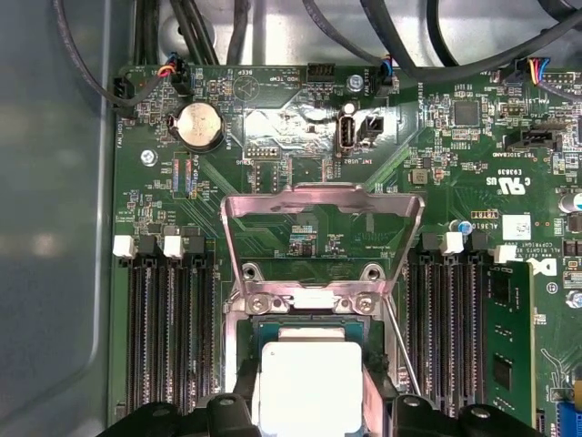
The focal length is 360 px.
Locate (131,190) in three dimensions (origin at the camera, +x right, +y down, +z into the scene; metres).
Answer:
(-0.073, -0.015, 0.164)

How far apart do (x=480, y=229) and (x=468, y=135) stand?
44mm

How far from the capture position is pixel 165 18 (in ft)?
0.609

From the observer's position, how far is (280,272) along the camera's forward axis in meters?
0.163

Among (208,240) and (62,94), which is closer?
(62,94)

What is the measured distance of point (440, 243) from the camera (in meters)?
0.151

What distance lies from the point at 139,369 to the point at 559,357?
189mm

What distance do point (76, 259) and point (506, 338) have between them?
0.174m

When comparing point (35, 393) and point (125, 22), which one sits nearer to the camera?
point (35, 393)

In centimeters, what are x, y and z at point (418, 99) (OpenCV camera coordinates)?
(6.0, -5.8, 16.7)

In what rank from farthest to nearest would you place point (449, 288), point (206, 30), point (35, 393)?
point (206, 30), point (449, 288), point (35, 393)

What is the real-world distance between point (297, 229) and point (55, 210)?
9.5cm

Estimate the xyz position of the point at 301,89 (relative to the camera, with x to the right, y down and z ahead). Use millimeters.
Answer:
(5, -62, 167)

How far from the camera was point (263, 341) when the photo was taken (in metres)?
0.155

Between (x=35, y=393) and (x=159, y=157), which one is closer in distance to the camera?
(x=35, y=393)

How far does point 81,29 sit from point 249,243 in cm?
11.1

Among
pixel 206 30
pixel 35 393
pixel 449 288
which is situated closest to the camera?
pixel 35 393

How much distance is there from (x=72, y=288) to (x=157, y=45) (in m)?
0.127

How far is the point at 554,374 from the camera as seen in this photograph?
0.531ft

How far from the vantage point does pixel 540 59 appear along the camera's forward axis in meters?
0.149

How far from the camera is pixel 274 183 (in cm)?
16.5

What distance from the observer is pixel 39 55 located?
0.386ft

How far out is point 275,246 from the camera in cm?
16.4
